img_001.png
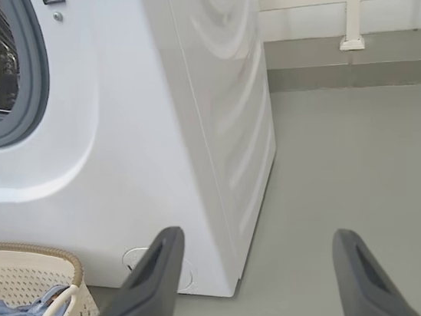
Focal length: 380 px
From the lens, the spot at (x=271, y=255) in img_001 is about 60.6 cm away.
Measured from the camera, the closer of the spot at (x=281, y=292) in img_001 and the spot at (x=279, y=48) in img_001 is the spot at (x=281, y=292) in img_001.
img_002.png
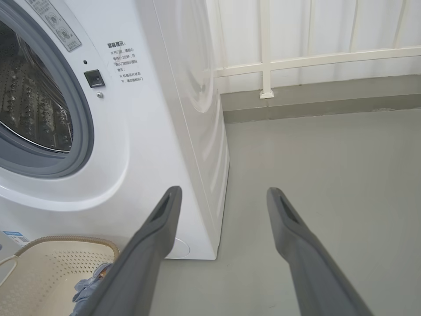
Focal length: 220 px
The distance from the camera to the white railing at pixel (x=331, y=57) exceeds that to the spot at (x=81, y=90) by 61.0 cm.
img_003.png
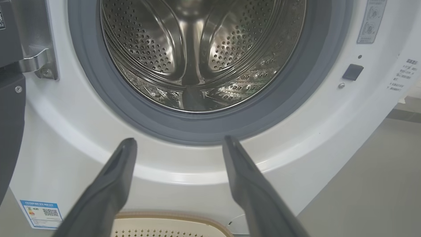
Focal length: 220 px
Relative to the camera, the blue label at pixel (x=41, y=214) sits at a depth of 37.1 cm.
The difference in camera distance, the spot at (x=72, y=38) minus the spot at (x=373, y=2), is -3.7 cm.
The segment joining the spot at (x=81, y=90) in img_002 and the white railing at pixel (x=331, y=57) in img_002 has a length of 99.7 cm.
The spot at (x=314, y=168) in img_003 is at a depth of 40.8 cm.
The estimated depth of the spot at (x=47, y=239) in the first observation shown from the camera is 56.8 cm.
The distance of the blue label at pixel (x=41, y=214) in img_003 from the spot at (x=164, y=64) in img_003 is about 42.8 cm.
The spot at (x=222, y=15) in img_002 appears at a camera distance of 93.7 cm.
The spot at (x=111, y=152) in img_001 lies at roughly 42.4 cm from the camera.
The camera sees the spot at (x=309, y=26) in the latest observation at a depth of 28.5 cm.
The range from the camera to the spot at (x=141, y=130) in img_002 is 30.4 cm.
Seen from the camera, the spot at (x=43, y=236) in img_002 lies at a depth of 53.6 cm.
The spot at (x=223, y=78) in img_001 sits 49.6 cm from the camera.
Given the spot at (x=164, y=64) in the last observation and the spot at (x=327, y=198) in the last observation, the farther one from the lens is the spot at (x=327, y=198) in the last observation.
